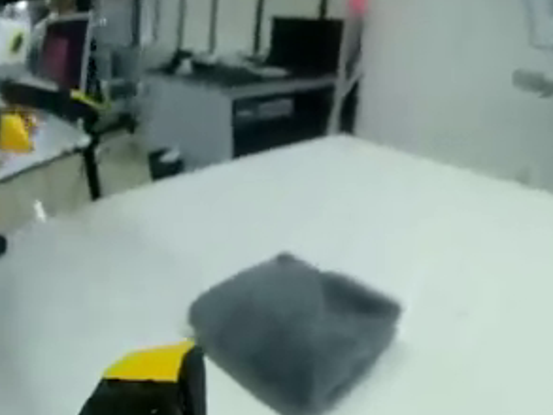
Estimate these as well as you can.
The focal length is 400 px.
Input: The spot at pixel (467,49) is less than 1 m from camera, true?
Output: no
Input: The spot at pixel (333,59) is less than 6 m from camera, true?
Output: yes
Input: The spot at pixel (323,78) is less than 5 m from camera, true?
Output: yes
